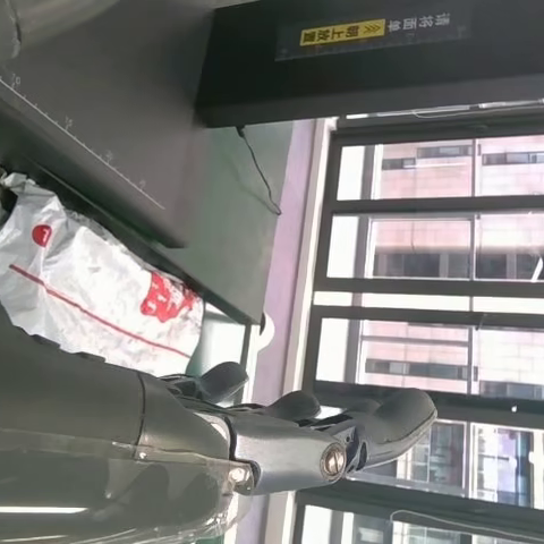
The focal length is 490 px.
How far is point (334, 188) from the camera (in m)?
2.985
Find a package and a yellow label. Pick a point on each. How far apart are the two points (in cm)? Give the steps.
Package: pixel (90, 299), depth ≈ 43.2 cm
Yellow label: pixel (370, 28), depth ≈ 49.1 cm
Gap in the image plane ≈ 37.4 cm
Depth gap = 49.1 − 43.2 = 5.9 cm
Distance = √(gap in the image plane² + depth gap²) = √(37.4² + 5.9²) = 37.9 cm
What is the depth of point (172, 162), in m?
0.496
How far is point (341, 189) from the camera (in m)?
2.994
